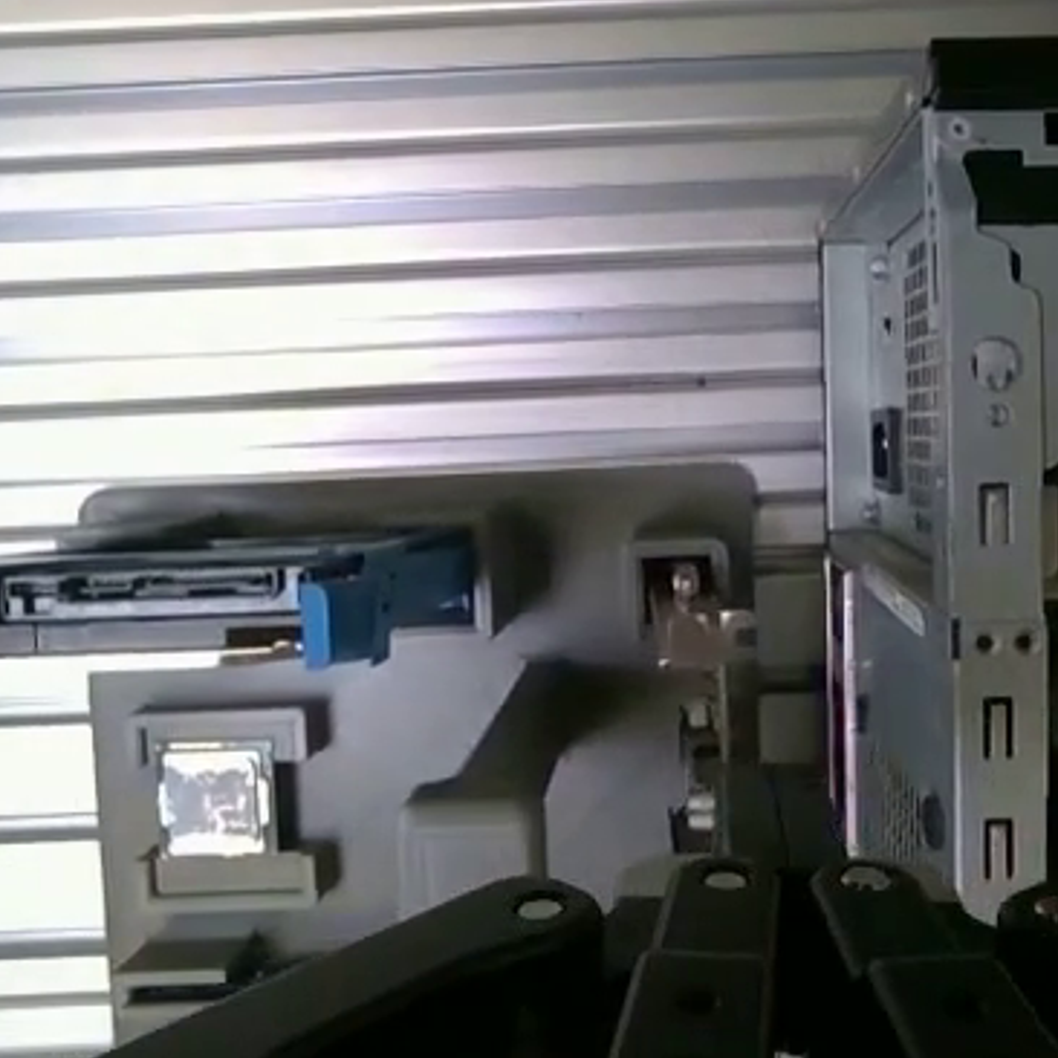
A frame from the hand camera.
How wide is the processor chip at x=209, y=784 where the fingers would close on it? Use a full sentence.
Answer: The estimated width of the processor chip at x=209, y=784 is 0.035 m.
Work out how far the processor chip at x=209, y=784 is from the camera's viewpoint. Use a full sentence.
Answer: The processor chip at x=209, y=784 appears at a camera distance of 0.357 m.
